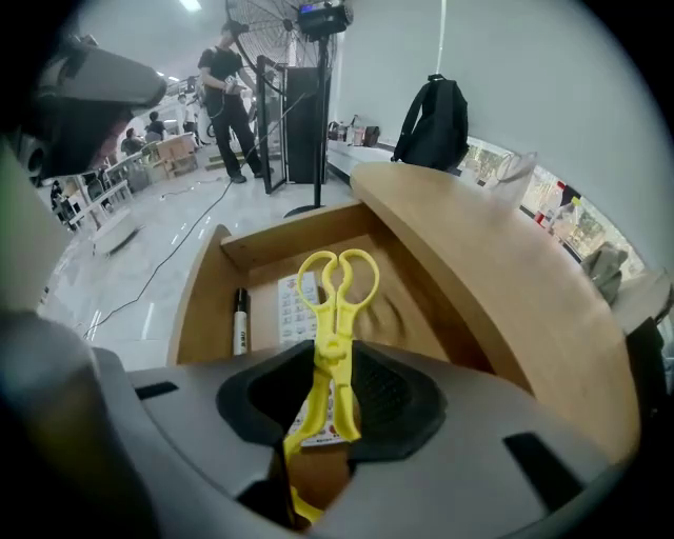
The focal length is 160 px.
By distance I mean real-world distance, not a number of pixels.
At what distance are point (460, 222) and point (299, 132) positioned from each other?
1.59 metres

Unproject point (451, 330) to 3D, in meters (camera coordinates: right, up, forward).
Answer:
(0.135, -0.076, 0.152)

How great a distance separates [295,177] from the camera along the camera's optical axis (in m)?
1.45

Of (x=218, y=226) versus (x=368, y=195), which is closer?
(x=368, y=195)

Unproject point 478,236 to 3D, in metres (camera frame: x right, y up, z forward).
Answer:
(0.134, 0.026, 0.116)

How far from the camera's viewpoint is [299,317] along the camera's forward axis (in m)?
0.16

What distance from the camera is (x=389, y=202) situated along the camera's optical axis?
0.14 meters

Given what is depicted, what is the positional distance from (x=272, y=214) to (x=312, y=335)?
1053mm

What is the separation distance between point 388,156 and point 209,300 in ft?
3.83

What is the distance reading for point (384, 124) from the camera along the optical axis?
3.515 feet

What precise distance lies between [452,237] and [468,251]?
0.055 ft

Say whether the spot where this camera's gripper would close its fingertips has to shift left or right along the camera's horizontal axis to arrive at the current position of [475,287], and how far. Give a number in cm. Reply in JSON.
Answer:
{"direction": "right", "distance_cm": 8.7}

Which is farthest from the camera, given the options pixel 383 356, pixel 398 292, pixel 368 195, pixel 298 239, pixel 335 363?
pixel 298 239

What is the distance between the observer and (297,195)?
127.7 cm

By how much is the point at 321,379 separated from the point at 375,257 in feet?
0.61

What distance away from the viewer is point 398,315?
17.6 cm

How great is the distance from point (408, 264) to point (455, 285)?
0.15m

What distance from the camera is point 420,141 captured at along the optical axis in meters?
0.61

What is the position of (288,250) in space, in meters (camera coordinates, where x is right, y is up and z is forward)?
(-0.074, 0.023, 0.248)

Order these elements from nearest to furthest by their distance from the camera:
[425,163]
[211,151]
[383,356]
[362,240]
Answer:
1. [383,356]
2. [362,240]
3. [425,163]
4. [211,151]

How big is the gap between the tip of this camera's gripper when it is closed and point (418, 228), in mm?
105

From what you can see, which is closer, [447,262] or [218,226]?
[447,262]

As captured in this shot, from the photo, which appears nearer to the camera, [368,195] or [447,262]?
[447,262]

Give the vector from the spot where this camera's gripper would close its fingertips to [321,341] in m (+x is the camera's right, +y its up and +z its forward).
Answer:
(-0.002, -0.002, 0.000)

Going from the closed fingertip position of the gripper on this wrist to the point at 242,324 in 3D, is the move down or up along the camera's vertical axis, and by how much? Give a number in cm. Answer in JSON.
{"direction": "down", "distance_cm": 2.2}

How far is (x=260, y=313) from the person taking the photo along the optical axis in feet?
0.64

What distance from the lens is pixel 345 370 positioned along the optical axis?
0.10 meters
